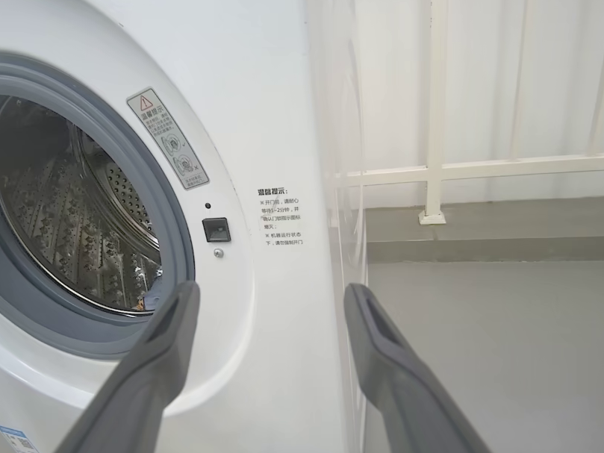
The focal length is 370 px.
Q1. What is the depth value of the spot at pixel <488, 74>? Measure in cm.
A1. 97.5 cm.

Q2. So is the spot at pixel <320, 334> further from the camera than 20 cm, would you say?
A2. Yes.

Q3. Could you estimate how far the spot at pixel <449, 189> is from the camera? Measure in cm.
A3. 119.0 cm.

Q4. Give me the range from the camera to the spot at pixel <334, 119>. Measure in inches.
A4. 10.6 in.

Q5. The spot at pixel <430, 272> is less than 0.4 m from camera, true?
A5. No.

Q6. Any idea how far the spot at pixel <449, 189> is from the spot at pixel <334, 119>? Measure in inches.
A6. 40.0 in.

